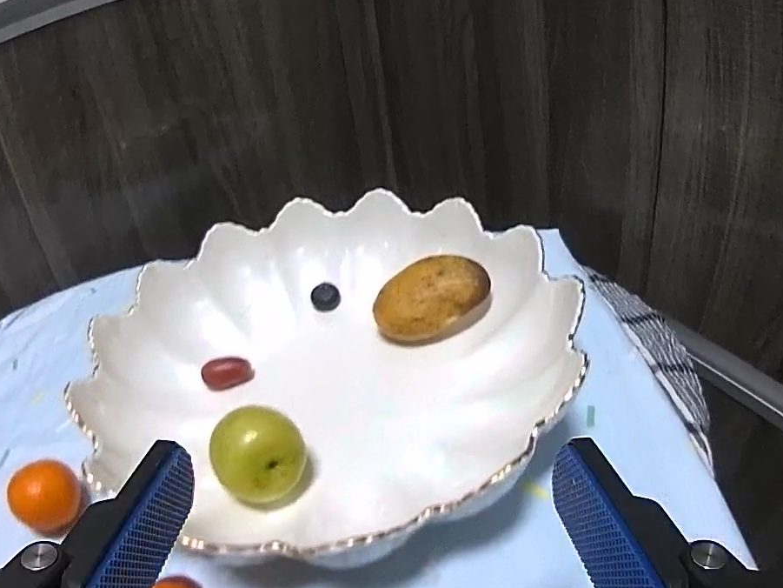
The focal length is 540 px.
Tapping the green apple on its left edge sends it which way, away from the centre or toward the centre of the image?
Toward the centre
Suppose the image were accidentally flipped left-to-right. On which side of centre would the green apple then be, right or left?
Right
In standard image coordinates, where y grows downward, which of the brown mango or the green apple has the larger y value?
The green apple
